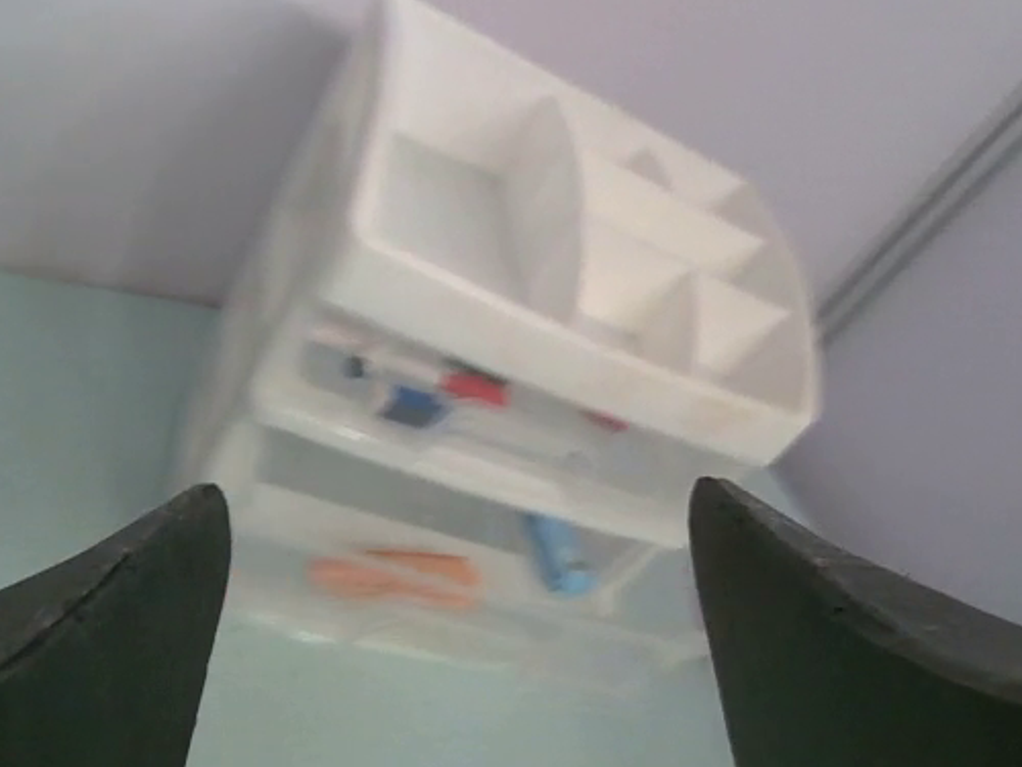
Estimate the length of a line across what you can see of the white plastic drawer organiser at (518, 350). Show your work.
Actual span ~ 30.8 cm
Edge pixels: (386, 648), (632, 119)
Span in the image = sqrt((632 - 386)**2 + (648 - 119)**2) = 583 px
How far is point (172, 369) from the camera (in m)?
0.54
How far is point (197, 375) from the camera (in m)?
0.55
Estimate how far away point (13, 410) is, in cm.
46.0
